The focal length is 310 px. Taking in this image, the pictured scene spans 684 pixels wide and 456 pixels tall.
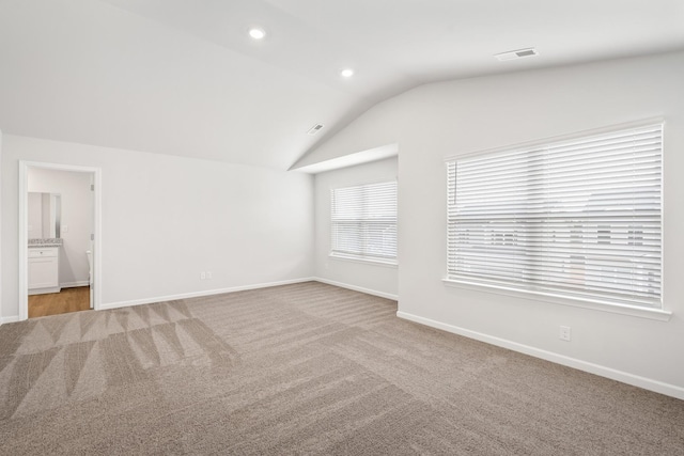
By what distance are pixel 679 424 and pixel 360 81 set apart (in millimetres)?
4079

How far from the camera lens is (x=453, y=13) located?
2115 mm

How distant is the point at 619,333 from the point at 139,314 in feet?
17.8

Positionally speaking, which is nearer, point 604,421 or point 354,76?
point 604,421

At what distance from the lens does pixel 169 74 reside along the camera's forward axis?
344cm

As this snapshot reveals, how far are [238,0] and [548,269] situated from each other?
354cm

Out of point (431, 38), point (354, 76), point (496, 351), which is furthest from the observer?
point (354, 76)

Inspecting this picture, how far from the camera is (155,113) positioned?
4.11 metres

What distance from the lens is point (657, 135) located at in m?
2.39

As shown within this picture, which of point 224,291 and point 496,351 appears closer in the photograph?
point 496,351

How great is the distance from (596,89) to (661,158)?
29.5 inches

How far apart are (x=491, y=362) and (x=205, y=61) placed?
13.6 feet

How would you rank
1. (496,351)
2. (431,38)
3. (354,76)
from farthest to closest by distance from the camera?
1. (354,76)
2. (496,351)
3. (431,38)

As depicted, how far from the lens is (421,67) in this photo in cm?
329

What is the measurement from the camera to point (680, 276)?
231 cm

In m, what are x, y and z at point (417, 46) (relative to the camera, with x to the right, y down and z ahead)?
(0.66, -1.60, 2.76)

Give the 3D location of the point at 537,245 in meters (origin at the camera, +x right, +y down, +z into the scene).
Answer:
(1.88, 0.16, 3.03)

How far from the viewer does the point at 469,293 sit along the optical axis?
3.53 m

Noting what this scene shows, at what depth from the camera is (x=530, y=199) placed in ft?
10.0

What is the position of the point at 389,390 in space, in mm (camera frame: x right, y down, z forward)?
(365, 1248, 2416)

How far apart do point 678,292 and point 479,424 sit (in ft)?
5.91

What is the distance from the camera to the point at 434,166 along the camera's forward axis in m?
3.82

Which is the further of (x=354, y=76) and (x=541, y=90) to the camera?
(x=354, y=76)
